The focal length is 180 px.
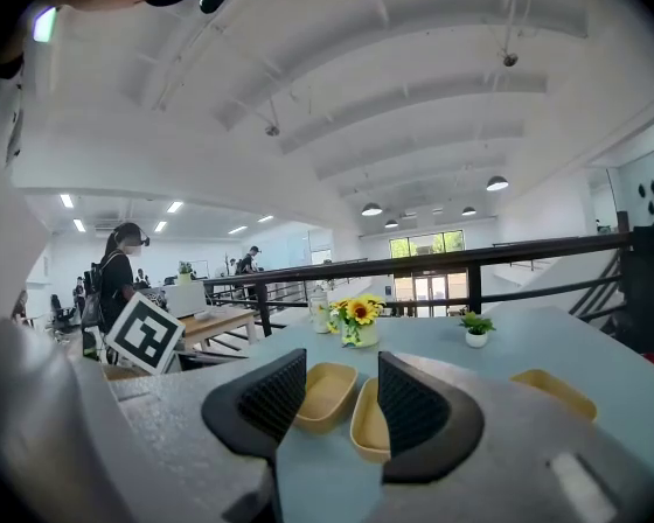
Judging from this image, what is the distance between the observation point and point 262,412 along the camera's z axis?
0.064 meters

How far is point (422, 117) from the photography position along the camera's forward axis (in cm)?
269.1

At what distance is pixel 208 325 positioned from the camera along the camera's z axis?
3.126 feet

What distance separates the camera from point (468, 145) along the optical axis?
3.019 m

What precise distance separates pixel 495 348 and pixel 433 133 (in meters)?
4.554

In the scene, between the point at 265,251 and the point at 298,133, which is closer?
the point at 298,133

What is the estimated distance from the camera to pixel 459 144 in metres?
3.082

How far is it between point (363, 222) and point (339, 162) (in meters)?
2.604

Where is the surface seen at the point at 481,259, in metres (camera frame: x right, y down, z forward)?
(0.676, -0.012, 0.616)

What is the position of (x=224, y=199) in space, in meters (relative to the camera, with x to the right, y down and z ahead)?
(-1.718, -1.048, 2.696)

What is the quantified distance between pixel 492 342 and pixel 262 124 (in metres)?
3.953

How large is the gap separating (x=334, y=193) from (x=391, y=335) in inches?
222.63

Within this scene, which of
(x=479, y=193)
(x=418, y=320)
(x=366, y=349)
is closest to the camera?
(x=366, y=349)

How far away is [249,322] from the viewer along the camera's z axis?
3.909 feet

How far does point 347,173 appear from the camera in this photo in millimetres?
4642

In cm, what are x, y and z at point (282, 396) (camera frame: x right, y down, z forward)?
(-2.5, 7.1, 7.8)

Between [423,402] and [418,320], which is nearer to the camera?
[423,402]

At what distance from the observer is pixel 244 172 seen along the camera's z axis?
9.917 feet

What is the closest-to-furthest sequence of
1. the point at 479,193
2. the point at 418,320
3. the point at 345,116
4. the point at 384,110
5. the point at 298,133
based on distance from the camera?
the point at 418,320 → the point at 384,110 → the point at 345,116 → the point at 298,133 → the point at 479,193

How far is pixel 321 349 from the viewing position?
0.557 meters

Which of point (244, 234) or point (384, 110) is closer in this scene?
point (384, 110)

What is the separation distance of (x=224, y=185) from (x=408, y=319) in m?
3.277

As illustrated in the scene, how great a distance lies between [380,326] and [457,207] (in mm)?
6487
